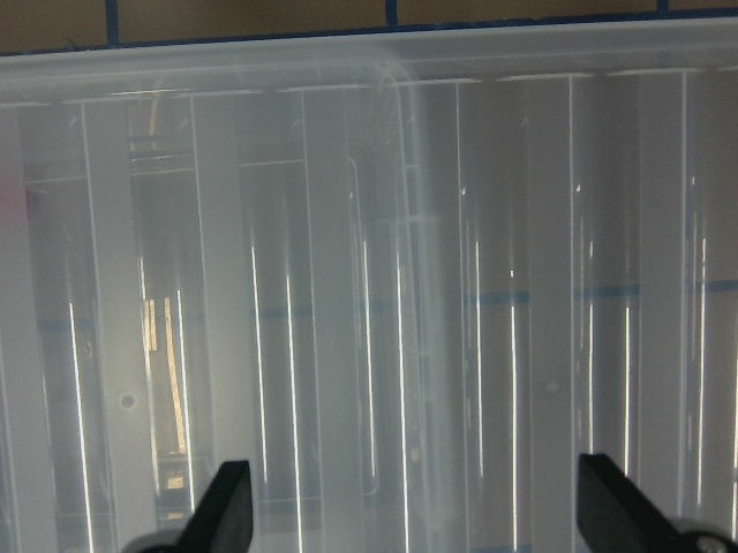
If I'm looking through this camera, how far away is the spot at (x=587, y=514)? ~5 inches.
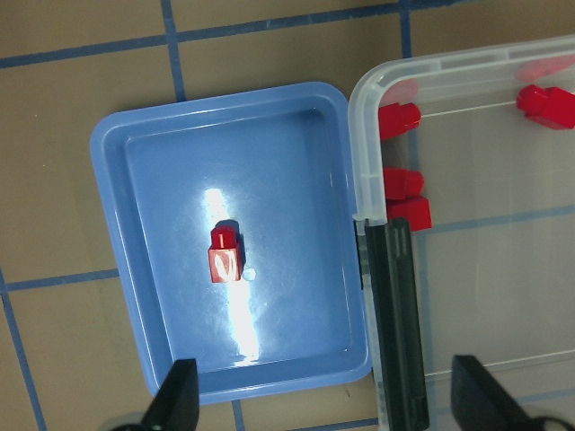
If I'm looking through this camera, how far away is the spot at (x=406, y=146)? ~18 inches.
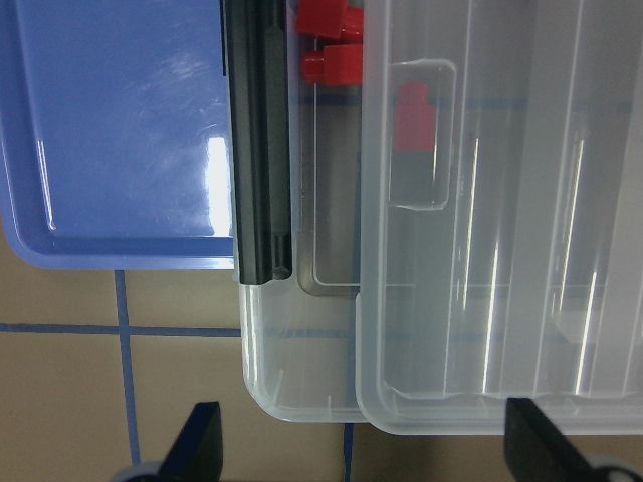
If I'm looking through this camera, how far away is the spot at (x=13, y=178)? ~17 inches.
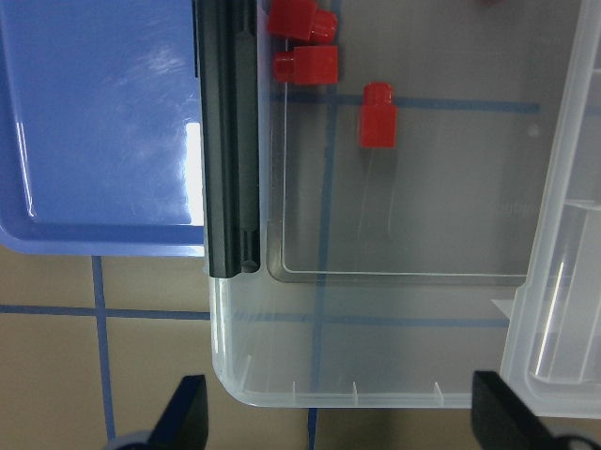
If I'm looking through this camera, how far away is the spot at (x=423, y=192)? ~18 inches.
